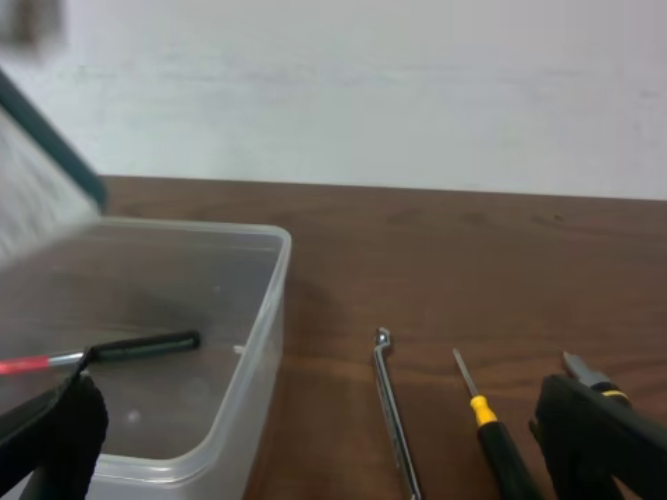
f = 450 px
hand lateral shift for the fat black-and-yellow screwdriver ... right by 10.5 cm
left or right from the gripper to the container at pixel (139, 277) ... left
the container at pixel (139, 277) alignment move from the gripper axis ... left by 13.4 cm, down by 9.1 cm
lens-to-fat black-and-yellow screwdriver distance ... 25.6 cm
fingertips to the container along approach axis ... 22.7 cm
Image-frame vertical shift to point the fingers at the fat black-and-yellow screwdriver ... down
